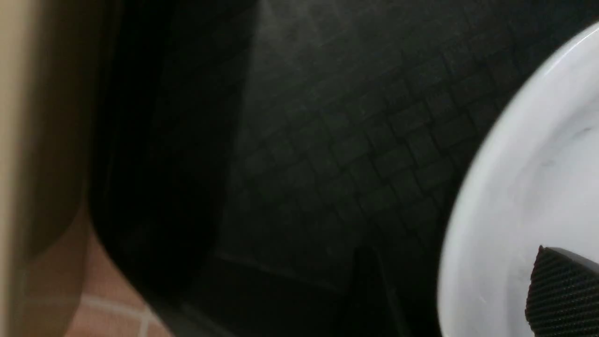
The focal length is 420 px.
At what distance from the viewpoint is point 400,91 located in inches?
5.35

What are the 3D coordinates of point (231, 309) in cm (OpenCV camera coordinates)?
(-2.3, 4.4, 13.7)

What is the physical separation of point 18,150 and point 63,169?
0.029 m

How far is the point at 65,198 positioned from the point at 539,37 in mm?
147

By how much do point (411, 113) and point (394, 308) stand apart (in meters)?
0.070

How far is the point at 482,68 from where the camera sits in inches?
5.19

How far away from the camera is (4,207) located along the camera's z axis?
8.6 cm

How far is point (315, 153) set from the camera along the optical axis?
0.143 m

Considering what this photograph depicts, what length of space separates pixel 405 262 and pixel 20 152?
11.9cm

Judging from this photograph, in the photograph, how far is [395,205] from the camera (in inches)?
5.71

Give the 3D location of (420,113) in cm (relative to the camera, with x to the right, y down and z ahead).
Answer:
(3.9, -1.9, 13.7)

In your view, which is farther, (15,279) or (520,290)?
(520,290)

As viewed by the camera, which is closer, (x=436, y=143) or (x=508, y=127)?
(x=508, y=127)

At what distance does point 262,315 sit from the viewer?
13.7cm

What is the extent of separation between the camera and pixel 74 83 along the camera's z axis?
110mm

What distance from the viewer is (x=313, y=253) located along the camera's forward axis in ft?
0.498

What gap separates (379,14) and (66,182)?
0.341ft

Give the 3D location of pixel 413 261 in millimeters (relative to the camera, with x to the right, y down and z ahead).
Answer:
(40, 31, 149)

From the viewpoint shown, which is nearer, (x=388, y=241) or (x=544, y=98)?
(x=544, y=98)

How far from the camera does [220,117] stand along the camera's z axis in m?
0.142

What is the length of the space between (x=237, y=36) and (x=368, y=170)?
6.1cm
